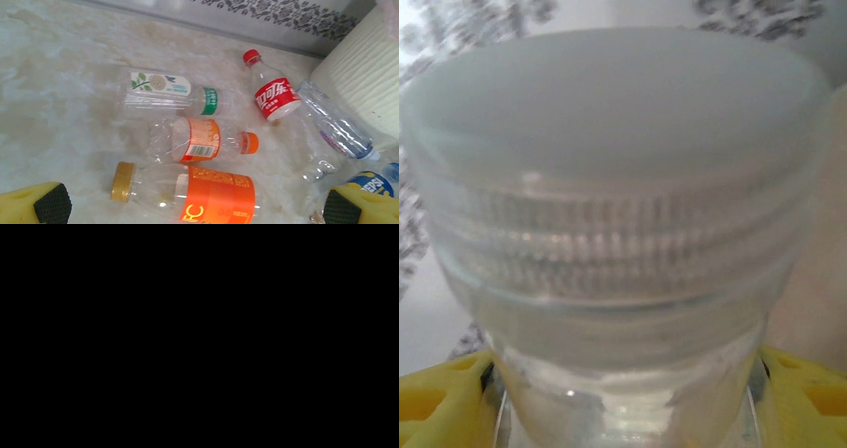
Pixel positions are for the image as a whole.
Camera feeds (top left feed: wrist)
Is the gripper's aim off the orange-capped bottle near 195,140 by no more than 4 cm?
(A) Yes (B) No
B
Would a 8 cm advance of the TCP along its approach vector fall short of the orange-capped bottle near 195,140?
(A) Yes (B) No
A
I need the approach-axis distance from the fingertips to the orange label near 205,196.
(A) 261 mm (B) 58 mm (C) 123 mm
C
